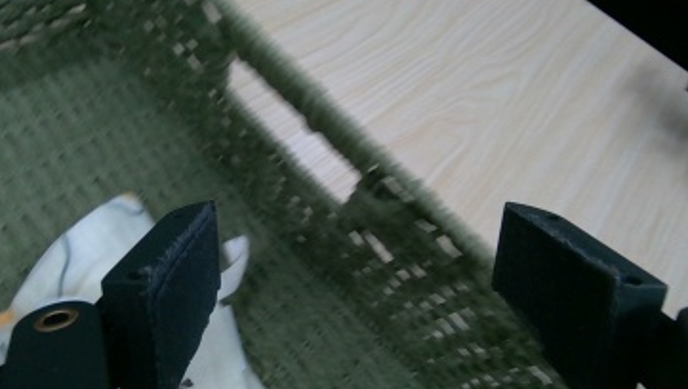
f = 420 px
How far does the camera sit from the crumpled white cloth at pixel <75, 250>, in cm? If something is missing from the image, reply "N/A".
17.8
